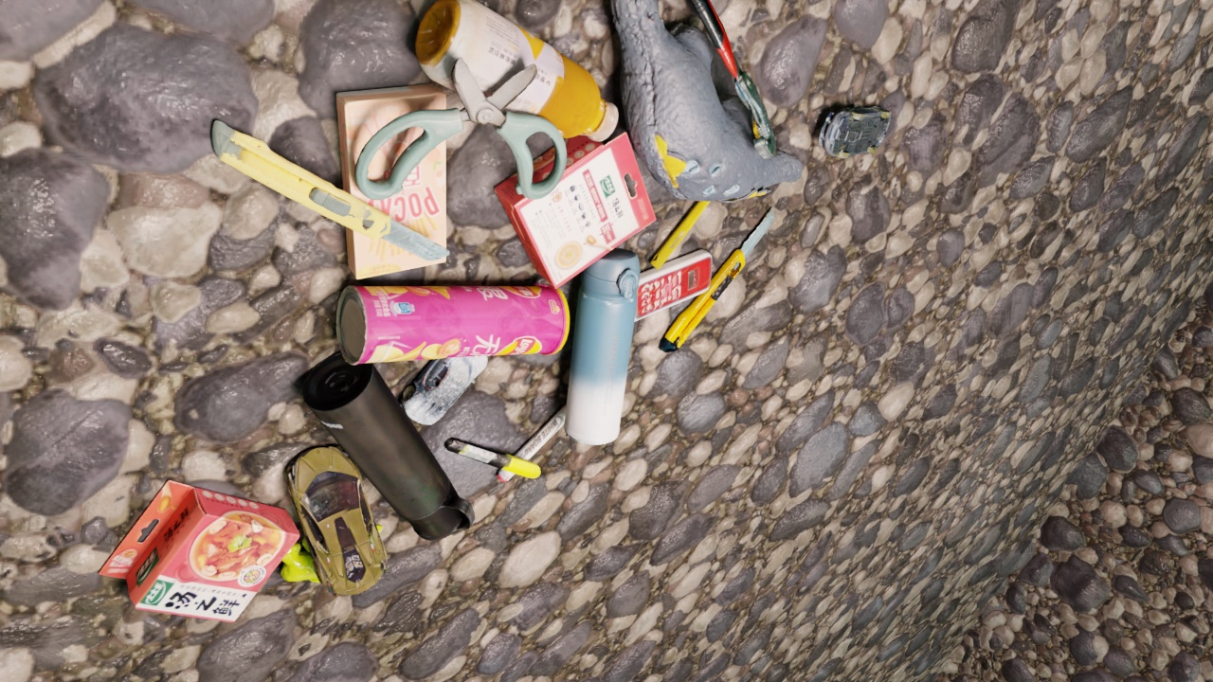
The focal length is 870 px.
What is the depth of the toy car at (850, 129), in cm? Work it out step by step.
Edge pixels: (820, 132), (887, 132)
True size across the line of sight ≈ 7.9 cm
Size in pixels = 887 − 820 = 67 px
Depth = focal length × true size / size in pixels = 870 × 7.9 / 67 = 102.6 cm
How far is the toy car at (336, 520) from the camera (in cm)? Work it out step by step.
Edge pixels: (313, 446), (362, 592)
True size across the line of sight ≈ 15.1 cm
Size in pixels = √((362 − 313)² + (592 − 446)²) = 154 px
Depth = focal length × true size / size in pixels = 870 × 15.1 / 154 = 85.3 cm
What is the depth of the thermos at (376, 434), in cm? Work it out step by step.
Edge pixels: (322, 362), (457, 531)
True size across the line of sight ≈ 21.3 cm
Size in pixels = √((457 − 322)² + (531 − 362)²) = 216 px
Depth = focal length × true size / size in pixels = 870 × 21.3 / 216 = 85.8 cm
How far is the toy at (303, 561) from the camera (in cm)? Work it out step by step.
Edge pixels: (288, 553), (382, 532)
True size across the line of sight ≈ 9.9 cm
Size in pixels = √((382 − 288)² + (553 − 532)²) = 96 px
Depth = focal length × true size / size in pixels = 870 × 9.9 / 96 = 89.7 cm
